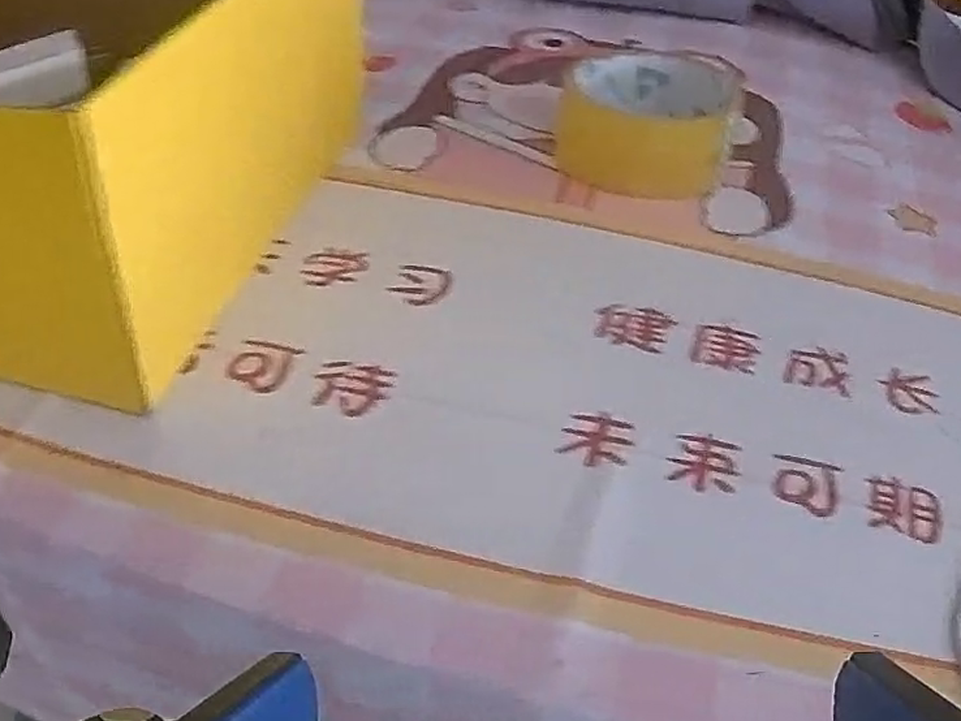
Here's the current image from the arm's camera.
If a cloth were dragged sideways across the view toward the right, which would be the final one it met, the yellow tape roll or the white block at [34, 69]?
the yellow tape roll

To set a block down between the white block at [34, 69] and the yellow tape roll in the image, which side of the white block at [34, 69] should it go on, right or left?
right

